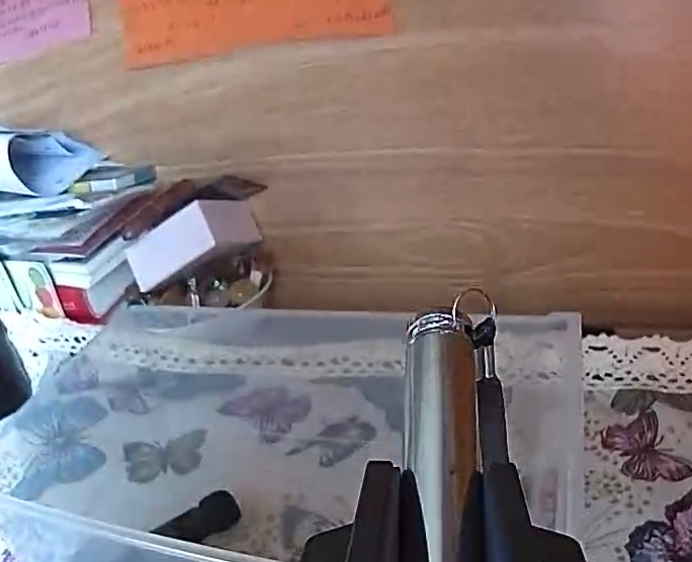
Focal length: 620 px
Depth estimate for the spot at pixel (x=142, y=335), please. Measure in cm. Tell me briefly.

The distance between the lens and the spot at pixel (x=142, y=335) is 40.5 cm.

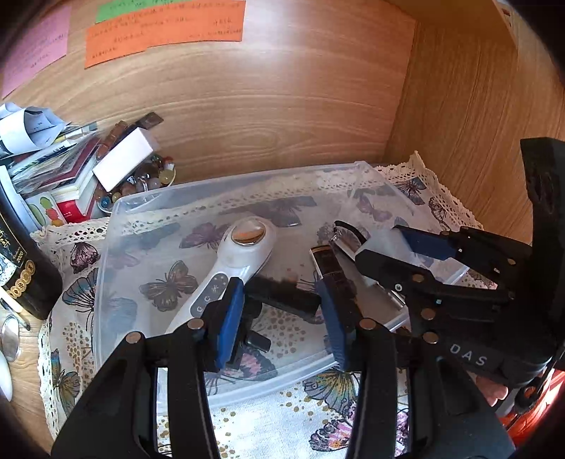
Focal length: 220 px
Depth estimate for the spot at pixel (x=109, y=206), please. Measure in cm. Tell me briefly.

The distance between the lens and the spot at pixel (x=109, y=206) is 18.2 cm.

